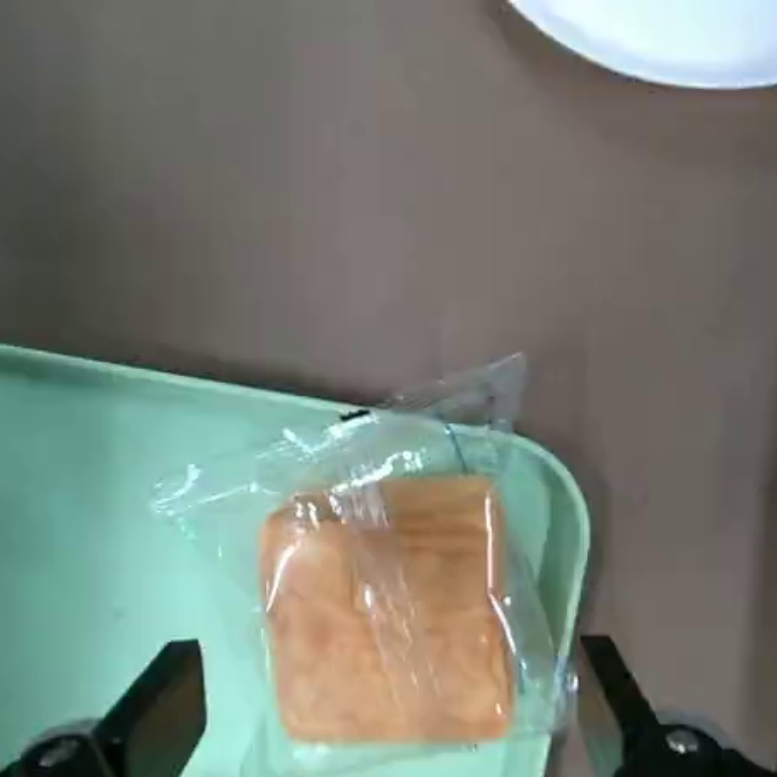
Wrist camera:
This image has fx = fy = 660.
the white plate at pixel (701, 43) lateral offset from jaws: Right: 3.6 inches
the white plate up/down offset (gripper frame): Up: 6.4 inches
end effector to the white plate axial: 2.7 inches
